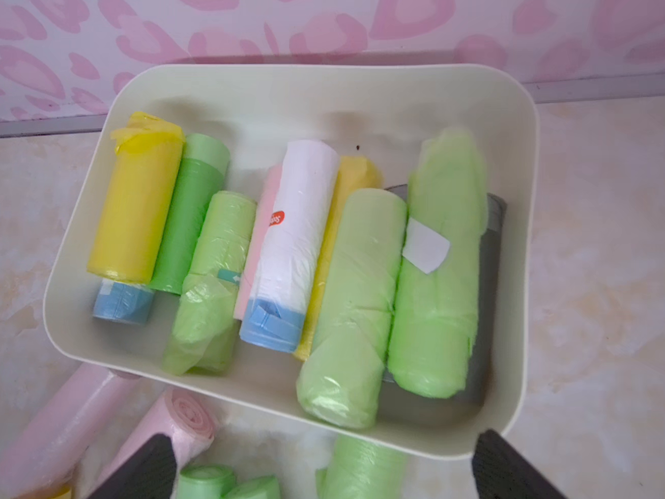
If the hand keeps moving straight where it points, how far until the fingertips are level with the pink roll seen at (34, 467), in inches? 4.6 inches
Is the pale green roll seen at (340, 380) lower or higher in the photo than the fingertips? higher
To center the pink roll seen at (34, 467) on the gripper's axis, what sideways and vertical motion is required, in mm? left: 237 millimetres, down: 184 millimetres
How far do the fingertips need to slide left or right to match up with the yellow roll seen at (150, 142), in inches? left: 5.8 inches
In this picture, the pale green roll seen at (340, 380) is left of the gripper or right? right
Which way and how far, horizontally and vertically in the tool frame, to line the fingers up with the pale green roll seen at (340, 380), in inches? right: 0.5 inches, down: 2.6 inches
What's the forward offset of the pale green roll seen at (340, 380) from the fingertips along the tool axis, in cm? 9.1 centimetres
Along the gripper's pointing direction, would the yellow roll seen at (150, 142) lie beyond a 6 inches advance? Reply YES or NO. YES
